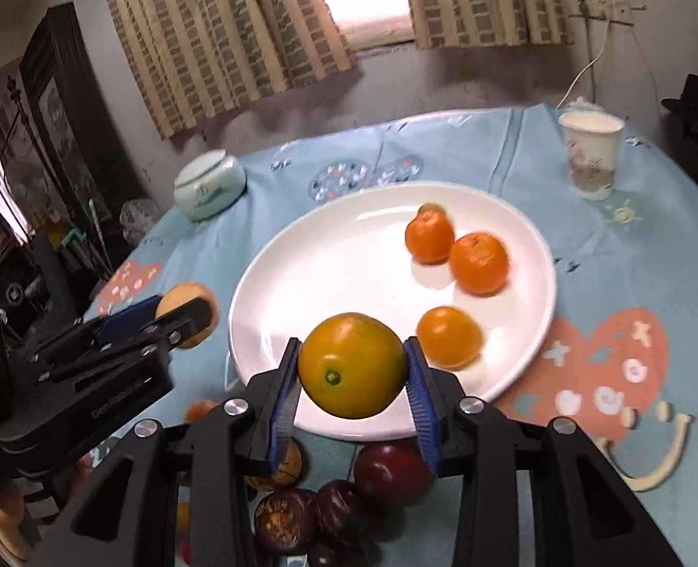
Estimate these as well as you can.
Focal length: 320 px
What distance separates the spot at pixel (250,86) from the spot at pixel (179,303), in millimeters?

Close to 957mm.

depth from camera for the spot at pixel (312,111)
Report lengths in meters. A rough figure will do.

1.00m from the camera.

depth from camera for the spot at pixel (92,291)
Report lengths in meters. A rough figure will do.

Approximately 1.94m.

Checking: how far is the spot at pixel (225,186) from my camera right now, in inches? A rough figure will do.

19in from the camera.

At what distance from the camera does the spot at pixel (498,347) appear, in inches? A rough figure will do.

About 7in from the camera.

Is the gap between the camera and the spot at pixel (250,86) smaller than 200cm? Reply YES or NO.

YES

